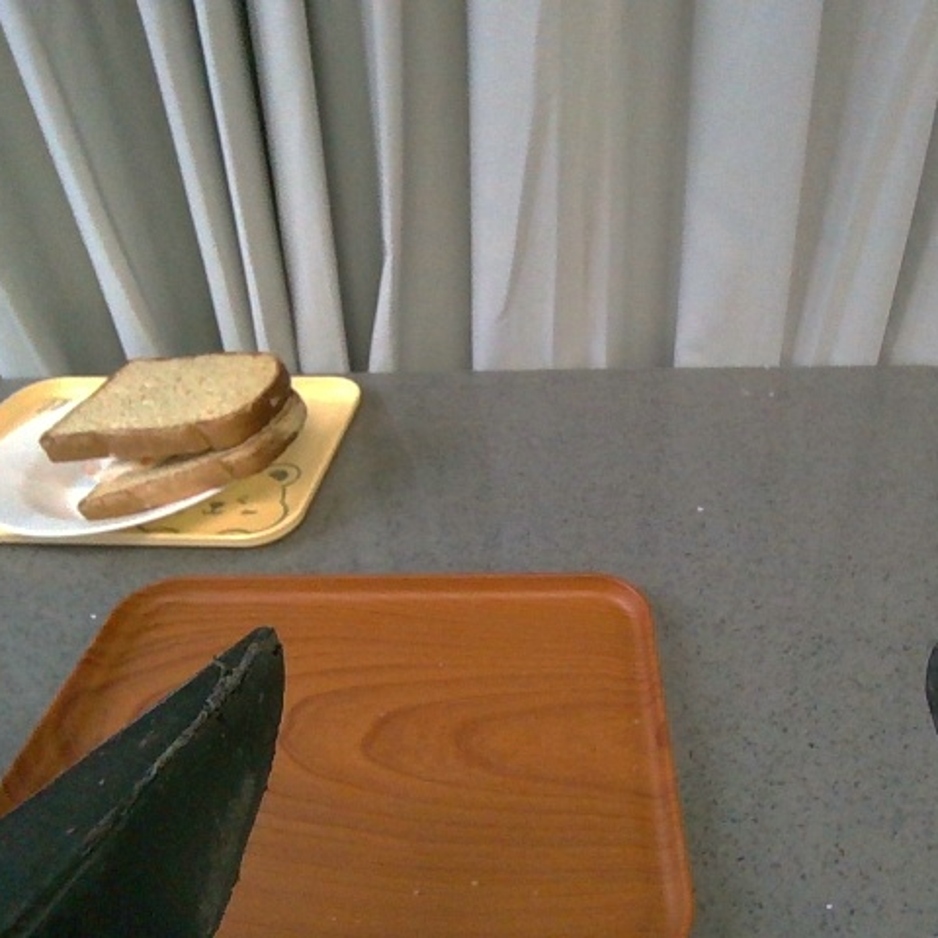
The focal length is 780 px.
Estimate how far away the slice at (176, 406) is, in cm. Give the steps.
Real span: about 15.2 cm
Edge pixels: (65, 416), (285, 398)
Span in the image = sqrt((285 - 65)^2 + (416 - 398)^2) = 221 px
Distance = focal length * real span / span in the image = 780 * 15.2 / 221 = 53.6 cm
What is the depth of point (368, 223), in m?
0.650
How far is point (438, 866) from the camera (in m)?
0.324
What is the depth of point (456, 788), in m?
0.354
